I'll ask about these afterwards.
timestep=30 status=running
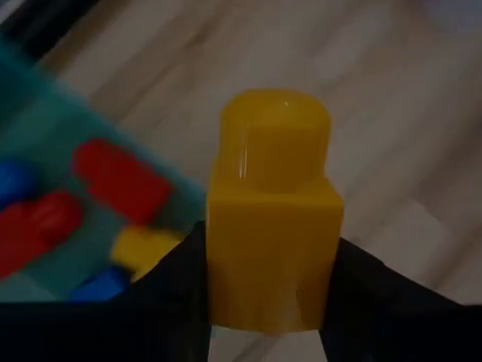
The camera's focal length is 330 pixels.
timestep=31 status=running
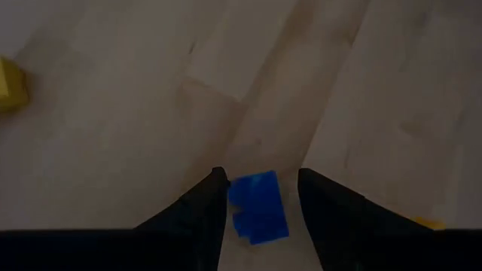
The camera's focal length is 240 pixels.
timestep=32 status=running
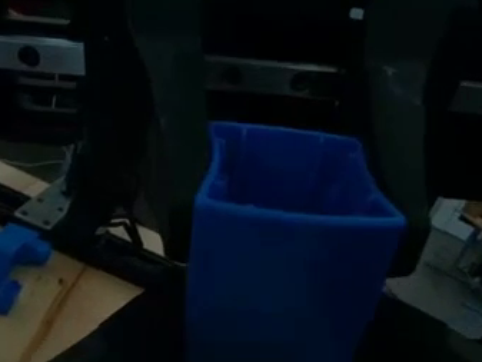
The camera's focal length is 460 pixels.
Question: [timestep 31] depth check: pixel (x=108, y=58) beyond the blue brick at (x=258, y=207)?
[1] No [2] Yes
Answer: 2

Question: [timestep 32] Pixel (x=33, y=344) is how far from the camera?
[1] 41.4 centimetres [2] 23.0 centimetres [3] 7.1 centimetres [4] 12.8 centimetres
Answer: 1

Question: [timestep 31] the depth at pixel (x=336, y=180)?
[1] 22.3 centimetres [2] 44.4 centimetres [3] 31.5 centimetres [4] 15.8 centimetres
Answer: 4

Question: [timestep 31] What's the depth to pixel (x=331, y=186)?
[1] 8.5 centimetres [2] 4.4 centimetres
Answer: 1

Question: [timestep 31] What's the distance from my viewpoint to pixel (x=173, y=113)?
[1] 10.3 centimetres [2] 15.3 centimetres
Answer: 2

